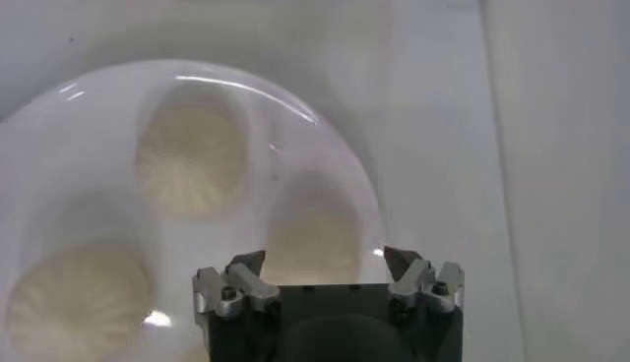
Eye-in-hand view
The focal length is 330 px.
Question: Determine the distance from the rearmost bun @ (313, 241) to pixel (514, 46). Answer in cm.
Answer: roughly 30.5 centimeters

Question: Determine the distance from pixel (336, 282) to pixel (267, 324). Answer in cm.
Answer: roughly 14.3 centimeters

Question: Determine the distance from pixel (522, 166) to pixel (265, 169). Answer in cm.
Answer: roughly 27.0 centimeters

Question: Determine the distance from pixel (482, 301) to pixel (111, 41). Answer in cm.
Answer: roughly 40.6 centimeters

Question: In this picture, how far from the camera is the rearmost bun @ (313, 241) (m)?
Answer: roughly 0.278 meters

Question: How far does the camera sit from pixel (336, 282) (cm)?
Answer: roughly 27.9 centimeters

